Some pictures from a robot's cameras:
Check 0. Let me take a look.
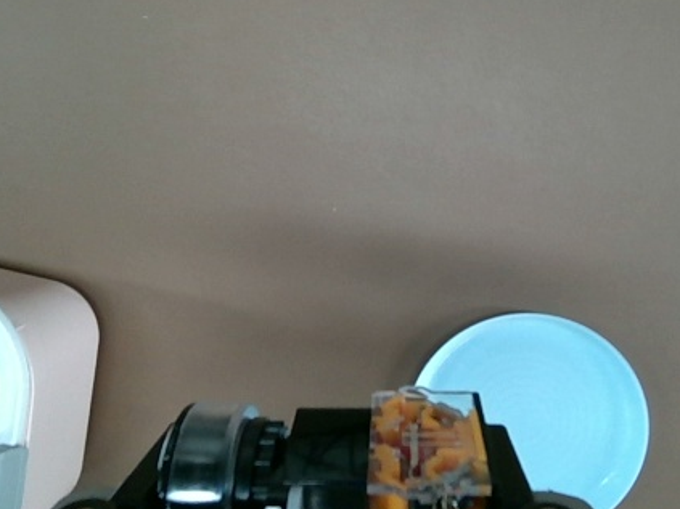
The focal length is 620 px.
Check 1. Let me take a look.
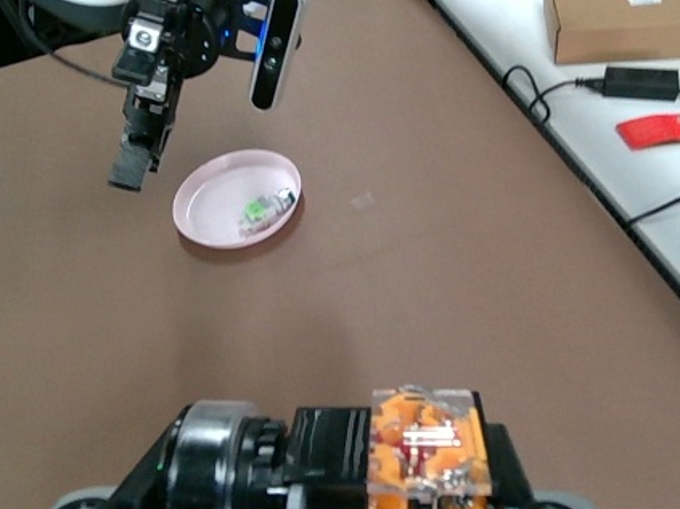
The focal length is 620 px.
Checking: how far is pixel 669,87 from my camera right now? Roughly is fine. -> around 0.88m
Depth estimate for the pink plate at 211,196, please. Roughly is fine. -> around 0.91m
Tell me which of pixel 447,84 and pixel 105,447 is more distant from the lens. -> pixel 447,84
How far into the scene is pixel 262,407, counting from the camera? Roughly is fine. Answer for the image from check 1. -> around 0.70m
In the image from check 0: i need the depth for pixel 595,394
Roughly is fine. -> around 0.48m
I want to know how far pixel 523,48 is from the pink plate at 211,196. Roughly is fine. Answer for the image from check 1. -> around 0.58m
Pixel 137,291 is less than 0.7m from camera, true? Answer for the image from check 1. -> no
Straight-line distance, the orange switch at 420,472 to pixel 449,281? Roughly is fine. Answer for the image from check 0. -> around 0.37m
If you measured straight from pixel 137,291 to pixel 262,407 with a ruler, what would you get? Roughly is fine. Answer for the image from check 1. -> around 0.26m
